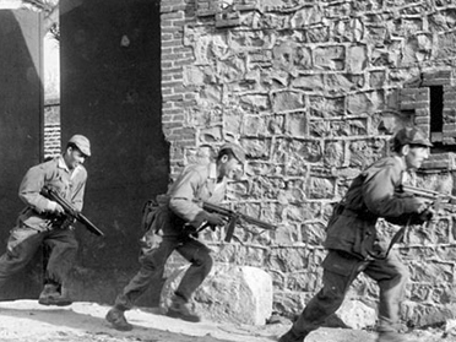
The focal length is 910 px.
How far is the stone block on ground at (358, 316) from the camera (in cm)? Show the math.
Edge pixels: (335, 314), (376, 314)
Actual span ~ 39.0 cm
Span in the image = 376 - 335 = 41 px
Depth = focal length * actual span / span in the image = 910 * 39.0 / 41 = 865.6 cm
